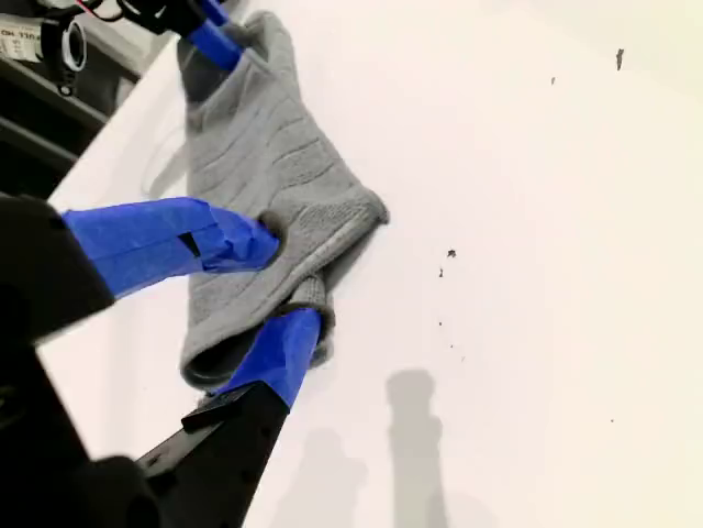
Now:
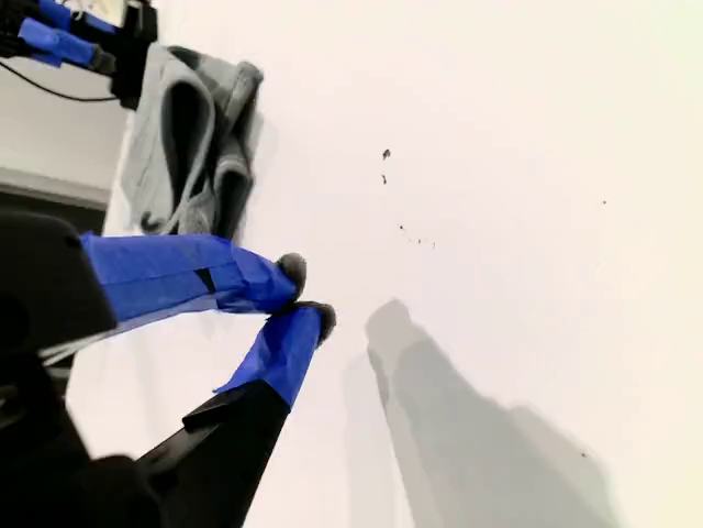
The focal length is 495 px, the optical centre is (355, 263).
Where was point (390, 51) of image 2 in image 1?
[492, 171]
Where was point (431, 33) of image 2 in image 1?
[534, 183]
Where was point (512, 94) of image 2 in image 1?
[580, 280]
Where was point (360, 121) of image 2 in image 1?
[440, 212]
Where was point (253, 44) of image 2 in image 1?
[363, 68]
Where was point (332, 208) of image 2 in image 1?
[384, 268]
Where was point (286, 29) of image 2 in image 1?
[402, 79]
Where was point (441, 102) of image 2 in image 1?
[518, 246]
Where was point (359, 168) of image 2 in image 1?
[423, 251]
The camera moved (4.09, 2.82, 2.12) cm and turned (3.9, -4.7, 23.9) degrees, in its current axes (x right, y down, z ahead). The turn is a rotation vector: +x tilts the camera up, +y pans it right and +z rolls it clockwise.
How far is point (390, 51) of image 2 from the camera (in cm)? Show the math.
In image 1: (492, 171)
Lens distortion: small
Corrected for the turn = (492, 171) rotated by (-3.9, 4.7, -23.9) degrees = (490, 147)
Parallax in x = 490 - 390 = 100 px
Pixels from centre = 490 - 355 = 135 px
Depth = (focal length × move right - pixels from centre × move ahead) / parallax = (495 × 4.09 - 135 × 2.12) / 100 = (2024.55 - 286.2) / 100 = 1738.35 / 100 = 17.4 cm
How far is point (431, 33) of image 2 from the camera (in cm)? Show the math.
In image 1: (534, 183)
Lens distortion: small
Corrected for the turn = (534, 183) rotated by (-3.9, 4.7, -23.9) degrees = (535, 140)
Parallax in y = 140 - 33 = 107 px
Pixels from centre = 140 - 263 = -123 px
Depth = (focal length × move down - pixels from centre × move ahead) / parallax = (495 × 2.82 - (-123) × 2.12) / 107 = (1395.9 - (-260.76)) / 107 = 1656.66 / 107 = 15.5 cm
